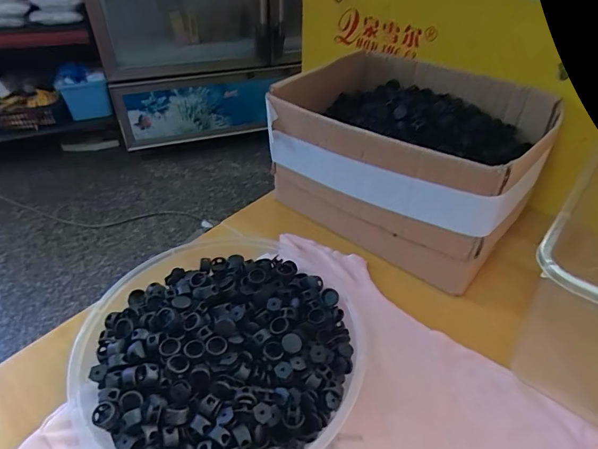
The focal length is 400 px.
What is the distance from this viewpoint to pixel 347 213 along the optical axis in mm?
453

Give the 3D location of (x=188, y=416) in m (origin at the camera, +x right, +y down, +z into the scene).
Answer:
(-0.081, 0.141, 0.292)

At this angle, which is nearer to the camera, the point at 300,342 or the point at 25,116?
the point at 300,342

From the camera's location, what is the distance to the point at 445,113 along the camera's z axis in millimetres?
459

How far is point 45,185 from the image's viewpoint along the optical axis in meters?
1.469

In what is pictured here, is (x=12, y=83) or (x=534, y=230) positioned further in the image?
(x=12, y=83)

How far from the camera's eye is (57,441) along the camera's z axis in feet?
0.983

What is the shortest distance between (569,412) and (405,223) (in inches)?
7.98

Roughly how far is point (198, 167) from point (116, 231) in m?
0.424

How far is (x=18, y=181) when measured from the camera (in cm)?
145.2

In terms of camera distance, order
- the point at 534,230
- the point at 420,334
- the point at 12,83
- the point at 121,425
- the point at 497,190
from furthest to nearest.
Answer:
the point at 12,83
the point at 534,230
the point at 420,334
the point at 497,190
the point at 121,425

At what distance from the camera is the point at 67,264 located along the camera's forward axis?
116.3 centimetres

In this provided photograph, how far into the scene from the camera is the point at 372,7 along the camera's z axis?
0.539 m

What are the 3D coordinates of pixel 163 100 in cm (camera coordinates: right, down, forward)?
(-48.0, -44.0, 141.0)

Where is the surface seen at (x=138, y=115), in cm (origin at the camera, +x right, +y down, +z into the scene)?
(-57.7, -39.2, 142.5)

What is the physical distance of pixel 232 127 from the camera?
5.168 ft

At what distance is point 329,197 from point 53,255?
1061 millimetres

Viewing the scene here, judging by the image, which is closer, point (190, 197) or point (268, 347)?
point (268, 347)

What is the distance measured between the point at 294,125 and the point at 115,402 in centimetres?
30.4

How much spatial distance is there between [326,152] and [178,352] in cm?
23.9

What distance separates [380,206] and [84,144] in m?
1.549

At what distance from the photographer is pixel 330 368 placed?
1.055ft

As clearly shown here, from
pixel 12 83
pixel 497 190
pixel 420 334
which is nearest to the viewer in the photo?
pixel 497 190
